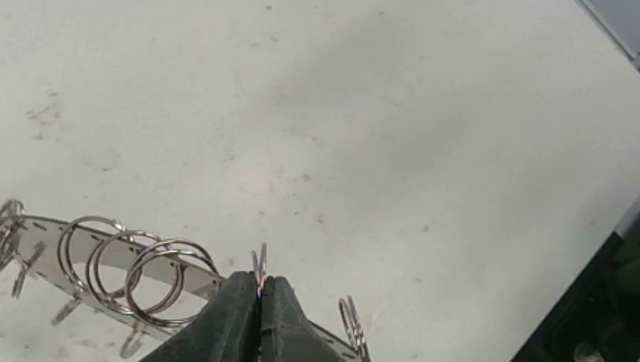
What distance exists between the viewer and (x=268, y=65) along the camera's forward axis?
506 millimetres

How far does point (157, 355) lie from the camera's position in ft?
0.302

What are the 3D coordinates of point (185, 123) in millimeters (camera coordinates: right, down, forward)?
(-98, -41, 458)

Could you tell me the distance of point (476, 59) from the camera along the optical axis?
0.598 m

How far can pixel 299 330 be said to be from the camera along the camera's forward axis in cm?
10.4

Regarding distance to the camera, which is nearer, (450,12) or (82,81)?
(82,81)

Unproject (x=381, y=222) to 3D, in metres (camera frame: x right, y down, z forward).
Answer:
(0.047, 0.032, 0.492)

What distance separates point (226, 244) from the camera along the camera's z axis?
43.5cm

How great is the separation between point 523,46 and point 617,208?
0.177 m

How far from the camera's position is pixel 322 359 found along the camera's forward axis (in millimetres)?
91

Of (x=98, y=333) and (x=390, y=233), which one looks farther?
(x=390, y=233)

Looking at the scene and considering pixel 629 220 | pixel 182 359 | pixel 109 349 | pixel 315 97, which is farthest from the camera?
pixel 629 220

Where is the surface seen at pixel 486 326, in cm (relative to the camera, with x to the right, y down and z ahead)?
(12.8, 11.2, 49.2)

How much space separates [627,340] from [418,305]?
0.193 metres

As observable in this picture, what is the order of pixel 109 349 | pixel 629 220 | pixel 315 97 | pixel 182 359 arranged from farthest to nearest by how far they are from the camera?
pixel 629 220 > pixel 315 97 > pixel 109 349 > pixel 182 359

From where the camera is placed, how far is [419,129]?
1.775 feet

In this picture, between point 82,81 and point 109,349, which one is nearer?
point 109,349

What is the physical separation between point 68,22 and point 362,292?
28.9 centimetres

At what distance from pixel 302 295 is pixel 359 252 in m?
0.058

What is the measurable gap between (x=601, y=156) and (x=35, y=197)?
49.9 centimetres

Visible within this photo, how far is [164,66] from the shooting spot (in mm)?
470

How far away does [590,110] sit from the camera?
24.93 inches

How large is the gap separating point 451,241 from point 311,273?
0.126 meters
